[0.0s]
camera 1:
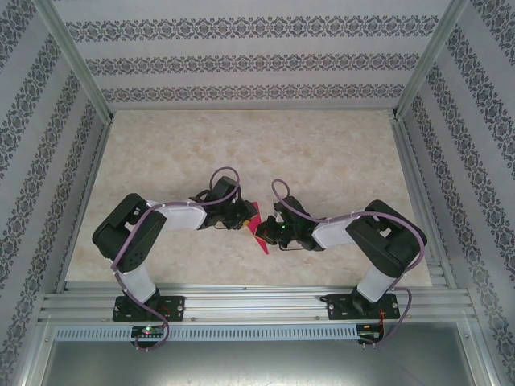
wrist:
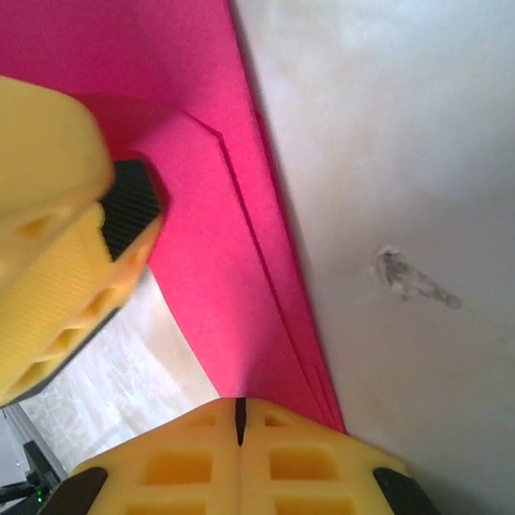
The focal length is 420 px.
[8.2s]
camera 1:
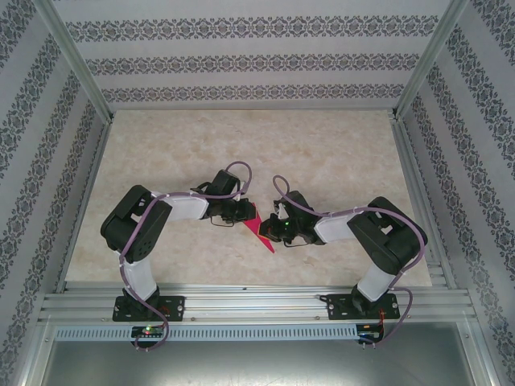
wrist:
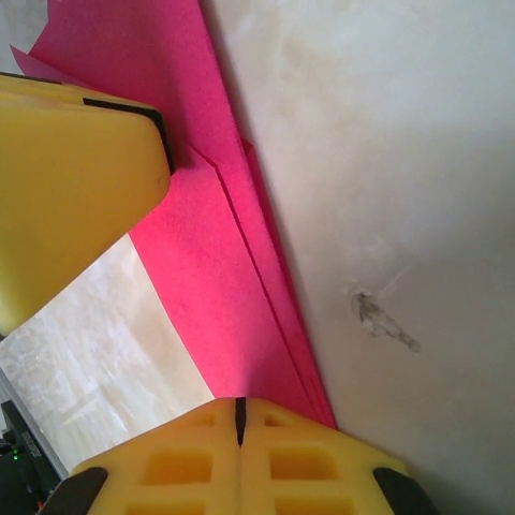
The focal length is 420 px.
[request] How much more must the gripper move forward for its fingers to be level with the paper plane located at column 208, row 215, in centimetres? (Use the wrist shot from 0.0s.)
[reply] 0.9 centimeters.
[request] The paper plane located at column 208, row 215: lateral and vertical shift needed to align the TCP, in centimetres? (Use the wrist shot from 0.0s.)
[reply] Left: 0.7 centimeters / up: 4.5 centimeters.
